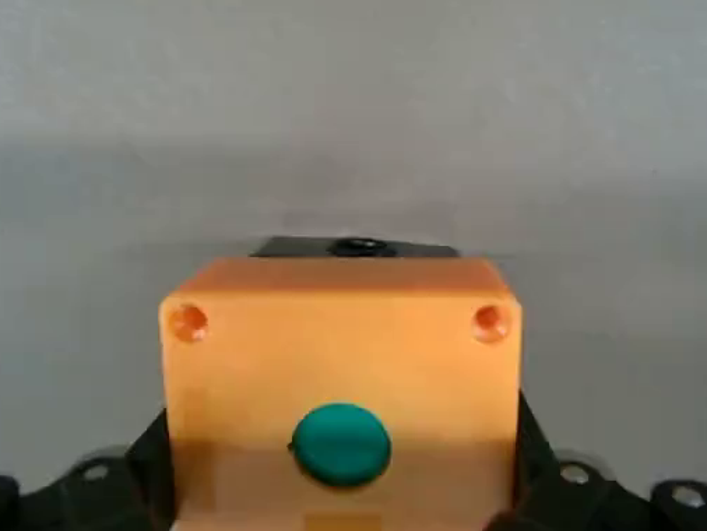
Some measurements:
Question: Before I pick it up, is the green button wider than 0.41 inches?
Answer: yes

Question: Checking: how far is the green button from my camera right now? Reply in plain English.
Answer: The estimated depth of the green button from the camera is 4.6 inches.

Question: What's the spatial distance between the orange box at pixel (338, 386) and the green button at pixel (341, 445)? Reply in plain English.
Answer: The orange box and the green button sit about 0.5 inches from each other.

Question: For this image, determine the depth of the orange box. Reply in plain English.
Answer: The range from the camera to the orange box is 4.6 inches.

